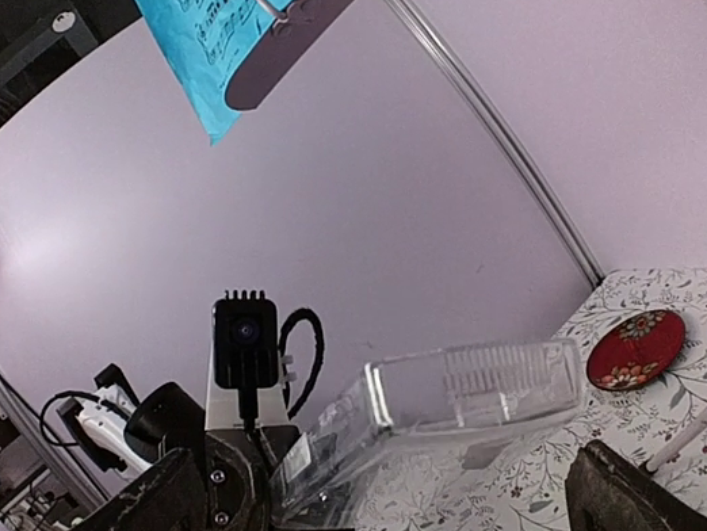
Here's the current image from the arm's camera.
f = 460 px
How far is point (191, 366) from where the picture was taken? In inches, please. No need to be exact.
29 inches.
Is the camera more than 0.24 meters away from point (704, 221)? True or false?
True.
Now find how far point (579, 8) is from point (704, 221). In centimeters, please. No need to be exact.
36 centimeters.
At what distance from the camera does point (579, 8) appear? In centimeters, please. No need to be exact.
50 centimeters.
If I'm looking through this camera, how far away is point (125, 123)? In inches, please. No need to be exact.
28 inches.
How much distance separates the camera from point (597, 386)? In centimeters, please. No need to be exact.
55 centimeters.
